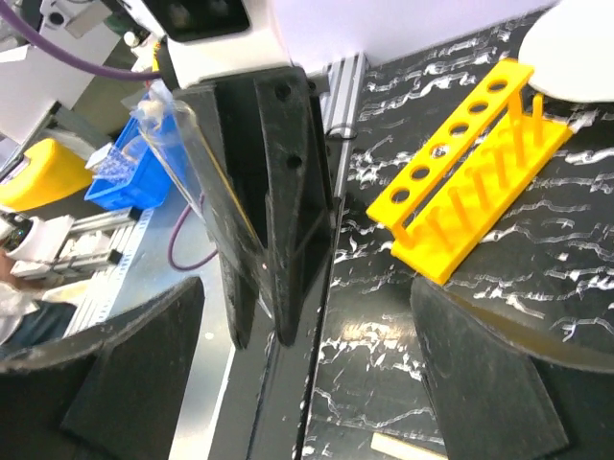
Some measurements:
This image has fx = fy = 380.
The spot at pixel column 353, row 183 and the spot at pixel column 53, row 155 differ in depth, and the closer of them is the spot at pixel column 353, row 183.
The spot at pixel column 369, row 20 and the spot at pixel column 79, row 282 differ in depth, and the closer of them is the spot at pixel column 369, row 20.
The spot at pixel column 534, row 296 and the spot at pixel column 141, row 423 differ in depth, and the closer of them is the spot at pixel column 141, row 423.
